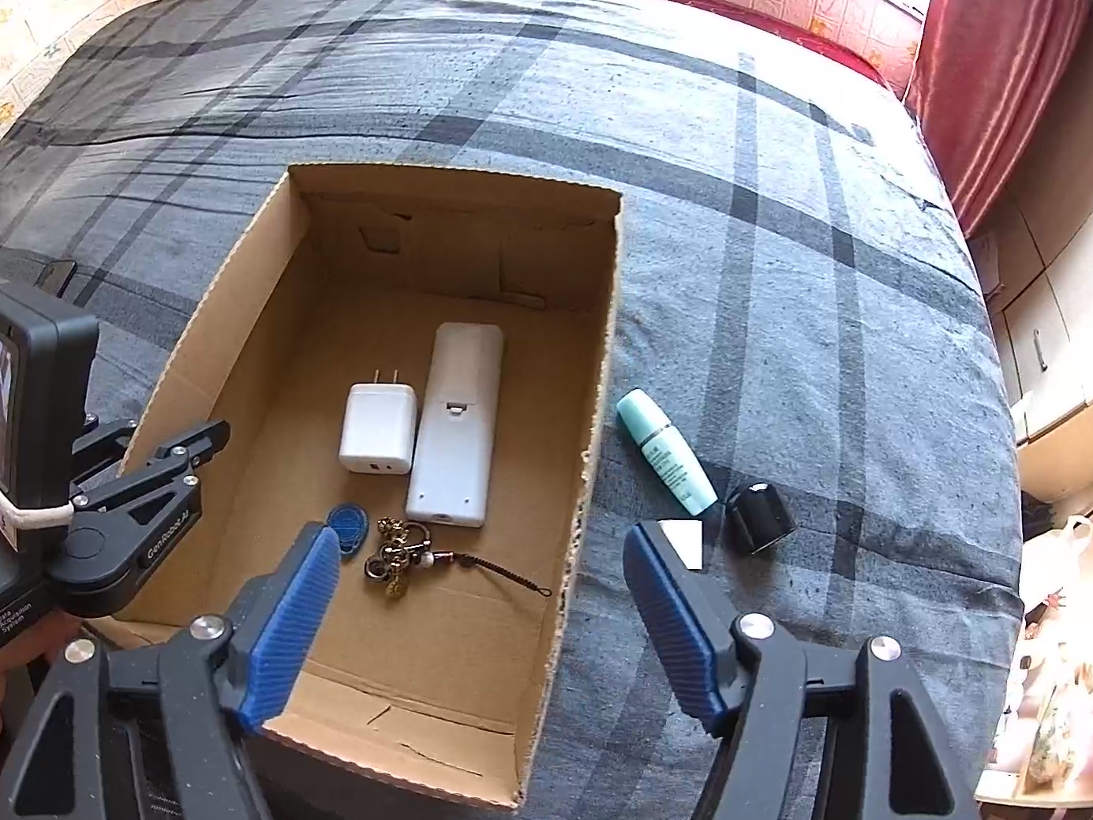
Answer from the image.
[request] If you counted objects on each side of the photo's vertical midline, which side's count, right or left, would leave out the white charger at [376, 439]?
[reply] right
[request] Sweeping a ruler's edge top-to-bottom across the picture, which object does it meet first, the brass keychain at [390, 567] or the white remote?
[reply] the white remote
